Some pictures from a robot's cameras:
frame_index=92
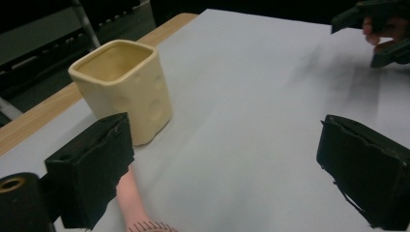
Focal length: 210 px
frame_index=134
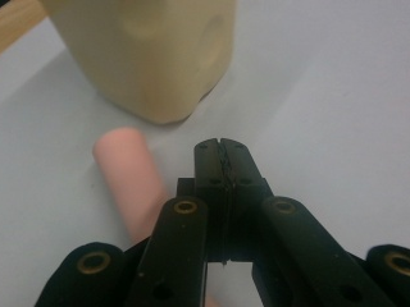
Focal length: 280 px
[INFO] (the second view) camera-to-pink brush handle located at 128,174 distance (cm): 14
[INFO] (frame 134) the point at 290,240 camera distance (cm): 6
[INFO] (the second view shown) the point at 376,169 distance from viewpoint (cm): 16
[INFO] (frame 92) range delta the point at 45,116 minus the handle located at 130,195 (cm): 15
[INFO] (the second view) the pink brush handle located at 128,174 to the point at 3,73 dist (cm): 17
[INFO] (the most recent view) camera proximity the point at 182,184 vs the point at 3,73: point at 182,184
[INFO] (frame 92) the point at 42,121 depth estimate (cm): 37
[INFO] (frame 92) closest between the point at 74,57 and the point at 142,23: point at 74,57
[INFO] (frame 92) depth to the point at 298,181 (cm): 24
